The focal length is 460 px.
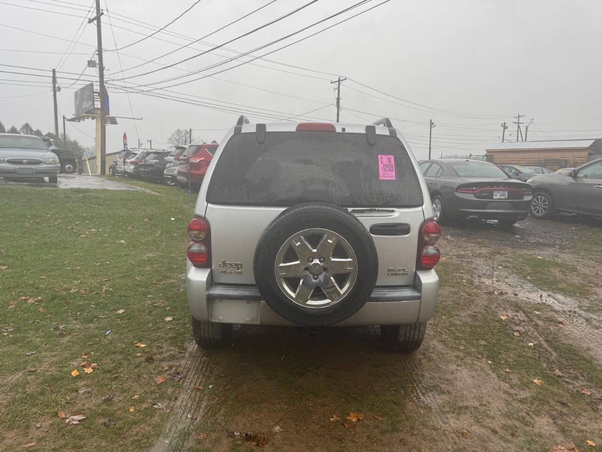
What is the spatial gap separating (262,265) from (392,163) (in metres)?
1.34

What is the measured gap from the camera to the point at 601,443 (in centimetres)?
277

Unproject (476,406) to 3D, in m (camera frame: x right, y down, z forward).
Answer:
(1.21, 1.24, 3.16)

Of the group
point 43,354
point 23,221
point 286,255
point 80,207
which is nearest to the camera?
point 286,255

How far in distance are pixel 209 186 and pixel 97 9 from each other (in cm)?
3155

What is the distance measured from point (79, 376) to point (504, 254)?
22.2 feet

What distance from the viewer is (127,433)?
2.75 meters

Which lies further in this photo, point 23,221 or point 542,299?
point 23,221

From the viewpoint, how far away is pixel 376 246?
10.8 feet

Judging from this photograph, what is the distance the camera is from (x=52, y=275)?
589 centimetres

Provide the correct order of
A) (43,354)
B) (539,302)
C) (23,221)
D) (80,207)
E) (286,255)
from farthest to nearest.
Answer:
(80,207), (23,221), (539,302), (43,354), (286,255)

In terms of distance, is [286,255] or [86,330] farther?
[86,330]

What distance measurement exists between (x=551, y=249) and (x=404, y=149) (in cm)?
589

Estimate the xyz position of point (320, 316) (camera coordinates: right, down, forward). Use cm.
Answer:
(13, 60, 304)

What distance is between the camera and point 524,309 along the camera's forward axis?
5125 millimetres

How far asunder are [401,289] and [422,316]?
0.25m

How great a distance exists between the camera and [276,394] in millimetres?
3213

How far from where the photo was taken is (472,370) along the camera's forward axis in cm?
369

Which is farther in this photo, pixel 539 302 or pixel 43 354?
pixel 539 302

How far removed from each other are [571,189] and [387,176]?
29.6ft

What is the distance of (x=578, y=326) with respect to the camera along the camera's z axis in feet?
15.1

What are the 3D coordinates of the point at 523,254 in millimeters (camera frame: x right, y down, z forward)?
(3792, 477, 7797)

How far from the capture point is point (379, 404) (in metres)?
3.12
